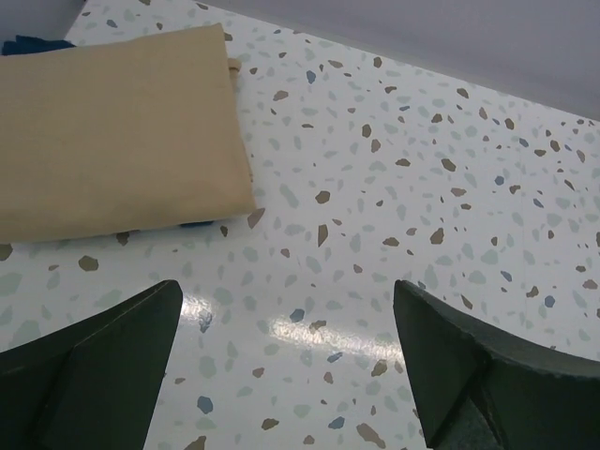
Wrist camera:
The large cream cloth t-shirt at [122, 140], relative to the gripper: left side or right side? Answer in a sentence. I'm going with left.
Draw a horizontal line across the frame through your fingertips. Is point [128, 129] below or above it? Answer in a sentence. Point [128, 129] appears above the fingertips in the frame.
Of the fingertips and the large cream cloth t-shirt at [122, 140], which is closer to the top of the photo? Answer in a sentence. The large cream cloth t-shirt at [122, 140] is closer to the top edge than the fingertips.
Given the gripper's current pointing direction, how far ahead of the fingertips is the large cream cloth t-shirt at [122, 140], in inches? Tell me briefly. The large cream cloth t-shirt at [122, 140]: 8.2 inches.
